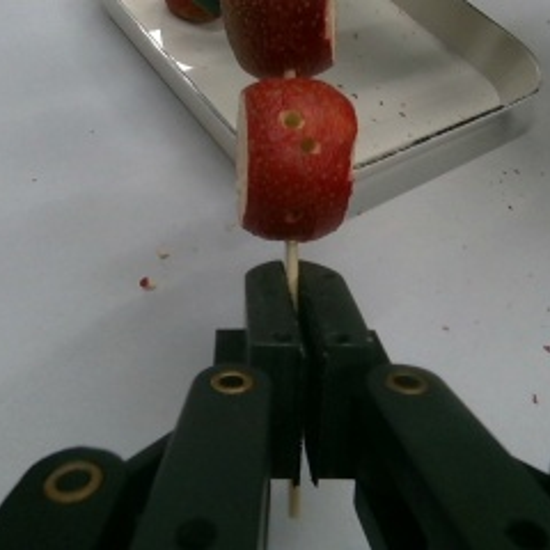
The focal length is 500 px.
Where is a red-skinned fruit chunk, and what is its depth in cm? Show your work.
Pixel: (296, 115)
Edge pixels: (296, 79), (296, 239)
Apparent size = 239 - 79 = 160 px
Real size ~ 2.7 cm
Depth = focal length * real size / apparent size = 500 * 2.7 / 160 = 8.4 cm
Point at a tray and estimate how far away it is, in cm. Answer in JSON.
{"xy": [436, 74], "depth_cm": 21.4}
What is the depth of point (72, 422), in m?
0.11
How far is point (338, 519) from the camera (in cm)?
10.9
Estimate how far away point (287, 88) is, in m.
0.08
